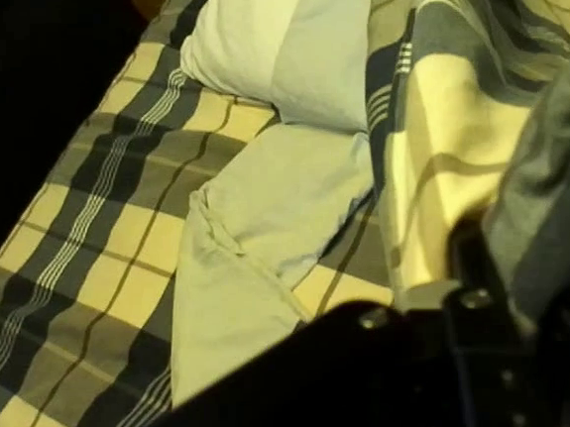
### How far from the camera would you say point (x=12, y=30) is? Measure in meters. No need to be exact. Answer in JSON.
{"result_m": 1.89}

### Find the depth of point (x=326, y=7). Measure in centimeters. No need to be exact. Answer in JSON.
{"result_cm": 105}

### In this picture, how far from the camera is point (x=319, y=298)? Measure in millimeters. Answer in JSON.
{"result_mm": 920}

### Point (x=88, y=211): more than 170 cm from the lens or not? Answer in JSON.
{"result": false}

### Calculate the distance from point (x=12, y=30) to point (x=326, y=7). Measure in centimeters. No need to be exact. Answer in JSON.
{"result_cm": 114}

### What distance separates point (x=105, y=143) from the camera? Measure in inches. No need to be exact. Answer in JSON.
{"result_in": 52}

